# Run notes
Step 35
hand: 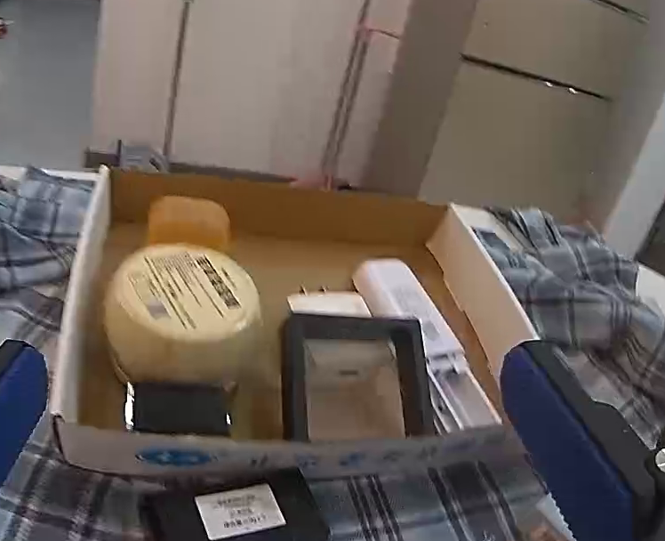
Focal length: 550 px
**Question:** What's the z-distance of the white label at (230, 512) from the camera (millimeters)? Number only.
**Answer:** 193

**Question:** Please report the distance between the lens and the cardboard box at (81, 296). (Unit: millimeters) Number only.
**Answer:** 233

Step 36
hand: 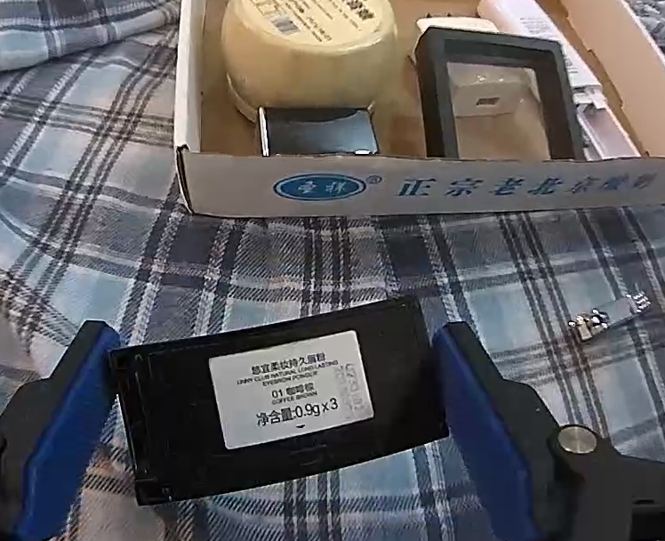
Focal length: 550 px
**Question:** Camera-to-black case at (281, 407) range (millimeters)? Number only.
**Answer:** 109

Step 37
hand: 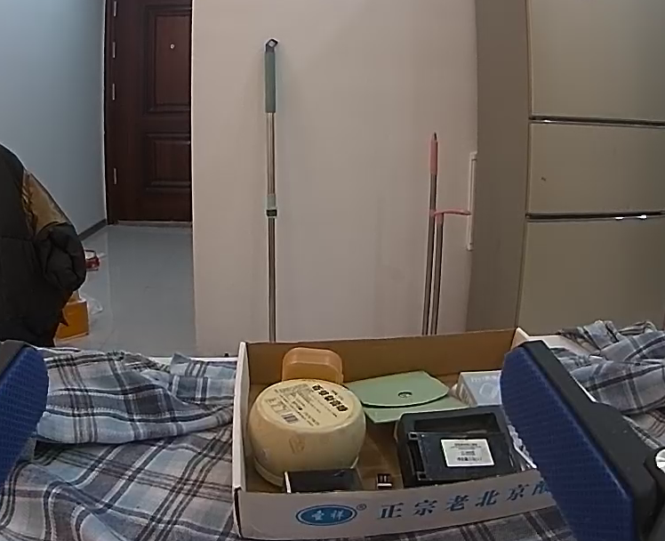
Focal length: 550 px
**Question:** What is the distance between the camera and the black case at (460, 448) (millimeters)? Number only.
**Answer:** 303

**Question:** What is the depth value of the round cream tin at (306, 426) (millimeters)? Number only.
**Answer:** 311

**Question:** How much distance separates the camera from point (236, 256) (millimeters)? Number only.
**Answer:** 1806

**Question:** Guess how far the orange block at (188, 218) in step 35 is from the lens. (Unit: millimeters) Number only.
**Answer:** 263

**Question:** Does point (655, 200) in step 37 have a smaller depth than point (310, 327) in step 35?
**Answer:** No.

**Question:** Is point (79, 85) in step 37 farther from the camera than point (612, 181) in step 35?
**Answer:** Yes.

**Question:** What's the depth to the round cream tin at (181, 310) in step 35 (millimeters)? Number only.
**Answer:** 228

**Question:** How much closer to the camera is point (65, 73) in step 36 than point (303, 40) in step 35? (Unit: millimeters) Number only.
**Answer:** 1334

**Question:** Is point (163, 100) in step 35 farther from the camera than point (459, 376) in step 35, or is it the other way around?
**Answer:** point (163, 100) in step 35

